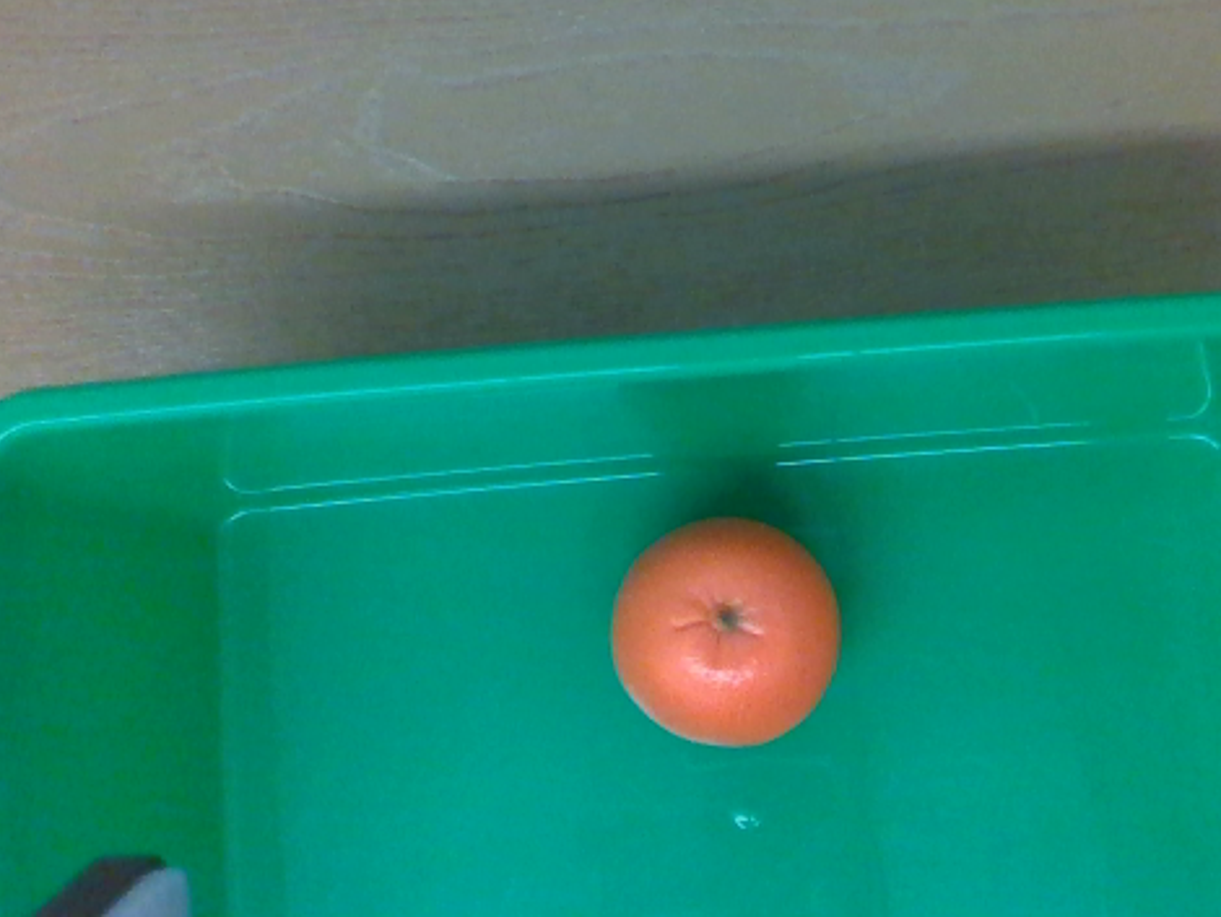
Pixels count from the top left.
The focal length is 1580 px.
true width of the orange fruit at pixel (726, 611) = 69 mm
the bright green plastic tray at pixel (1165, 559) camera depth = 539 mm
